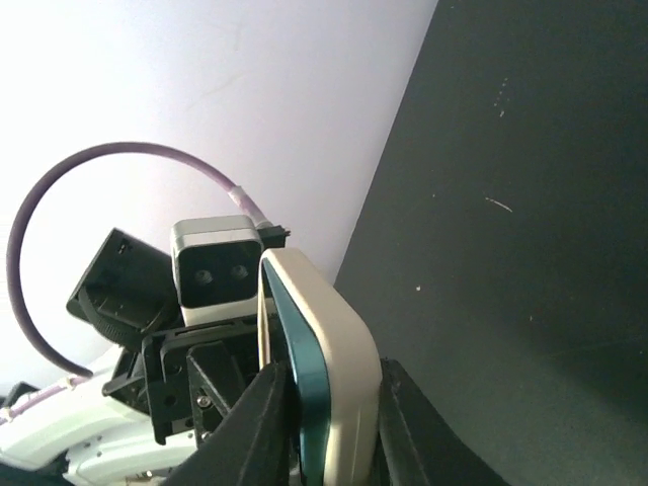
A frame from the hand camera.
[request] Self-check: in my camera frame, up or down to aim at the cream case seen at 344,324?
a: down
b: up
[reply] b
